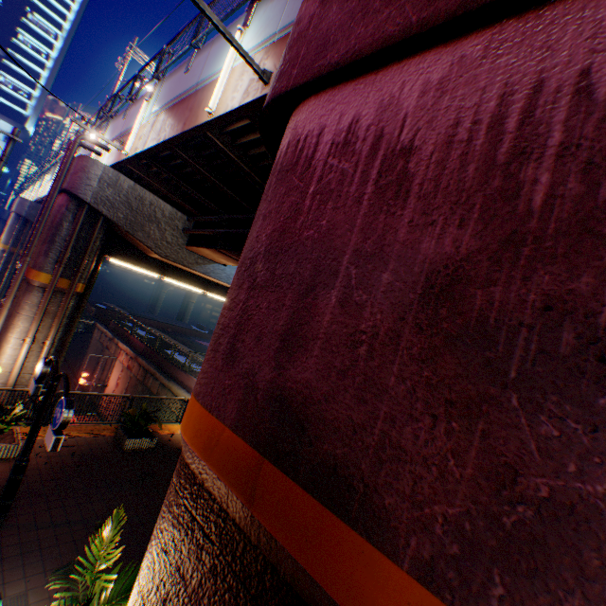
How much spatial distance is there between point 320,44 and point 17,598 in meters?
9.12

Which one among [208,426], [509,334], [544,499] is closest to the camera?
[544,499]

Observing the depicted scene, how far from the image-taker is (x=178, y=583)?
2135 millimetres

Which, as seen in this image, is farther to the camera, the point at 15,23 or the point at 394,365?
the point at 15,23

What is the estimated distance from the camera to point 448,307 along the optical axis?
146 cm

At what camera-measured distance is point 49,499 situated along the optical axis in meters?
7.33

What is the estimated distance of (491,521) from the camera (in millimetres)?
1143

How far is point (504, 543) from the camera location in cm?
110

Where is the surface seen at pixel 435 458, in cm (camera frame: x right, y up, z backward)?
(57, -68, -132)

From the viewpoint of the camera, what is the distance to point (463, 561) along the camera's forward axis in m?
1.16

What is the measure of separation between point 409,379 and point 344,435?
0.46 metres

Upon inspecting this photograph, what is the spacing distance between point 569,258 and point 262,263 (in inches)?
73.7

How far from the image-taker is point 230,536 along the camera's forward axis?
6.45ft

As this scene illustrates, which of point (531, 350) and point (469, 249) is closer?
point (531, 350)

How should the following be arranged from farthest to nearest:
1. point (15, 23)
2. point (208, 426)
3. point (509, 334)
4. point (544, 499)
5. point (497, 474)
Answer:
1. point (15, 23)
2. point (208, 426)
3. point (509, 334)
4. point (497, 474)
5. point (544, 499)

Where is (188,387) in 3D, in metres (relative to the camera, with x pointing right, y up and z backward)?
(-7.07, -5.25, -18.77)

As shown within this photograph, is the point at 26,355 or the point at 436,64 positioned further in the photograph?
the point at 26,355

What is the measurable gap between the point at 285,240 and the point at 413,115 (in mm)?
1174

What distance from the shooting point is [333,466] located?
1.60 metres

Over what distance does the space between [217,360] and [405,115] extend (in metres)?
2.23

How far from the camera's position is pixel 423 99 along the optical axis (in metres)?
1.90

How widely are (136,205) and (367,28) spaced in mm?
11327

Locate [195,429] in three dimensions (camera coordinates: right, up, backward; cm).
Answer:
(-86, -101, -241)
